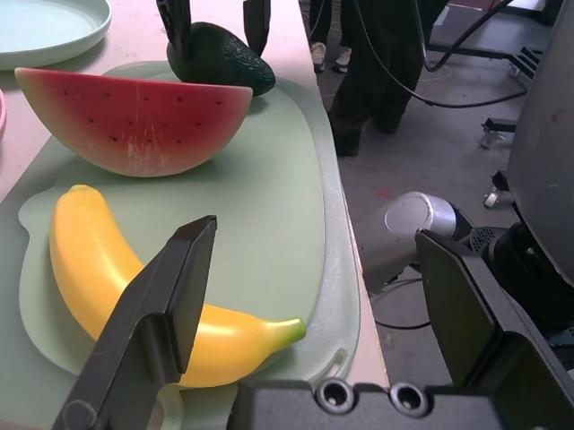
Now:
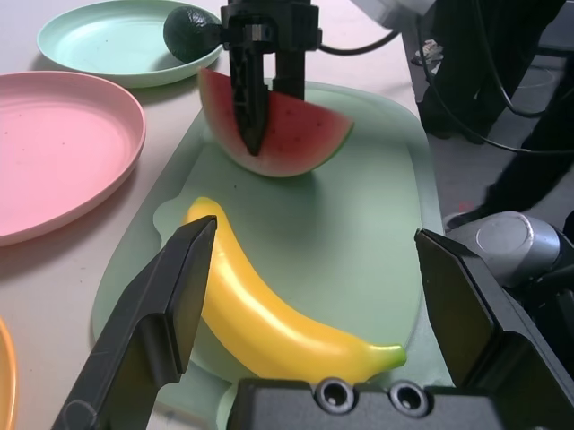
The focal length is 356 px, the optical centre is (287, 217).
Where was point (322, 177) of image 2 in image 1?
[222, 161]
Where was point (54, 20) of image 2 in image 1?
out of view
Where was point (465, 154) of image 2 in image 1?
[377, 145]
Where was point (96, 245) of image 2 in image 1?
out of view
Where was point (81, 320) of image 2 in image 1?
out of view
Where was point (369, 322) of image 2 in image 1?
[272, 302]
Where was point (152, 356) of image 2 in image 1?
on the gripper
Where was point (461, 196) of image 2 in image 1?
[376, 184]
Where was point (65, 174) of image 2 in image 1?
out of view
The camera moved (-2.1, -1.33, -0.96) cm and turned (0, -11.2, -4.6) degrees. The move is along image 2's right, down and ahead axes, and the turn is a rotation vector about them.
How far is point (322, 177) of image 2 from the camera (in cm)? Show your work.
In image 1: (222, 161)
Lens distortion: small
With the camera's turn undone = (222, 161) rotated by (0, 11.2, 4.6) degrees = (297, 160)
Shift in x = 297 - 322 = -25 px
Pixels from centre = 297 - 287 = 10 px
Depth = (focal length × move right - pixels from centre × move ahead) / shift = (356 × (-2.1) - 10 × (-0.96)) / (-25) = (-747.6 - (-9.6)) / (-25) = -738 / (-25) = 29.5 cm
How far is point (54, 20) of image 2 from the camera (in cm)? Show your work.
In image 1: out of view, so can't triangulate
Depth by eye ≈ 39.6 cm
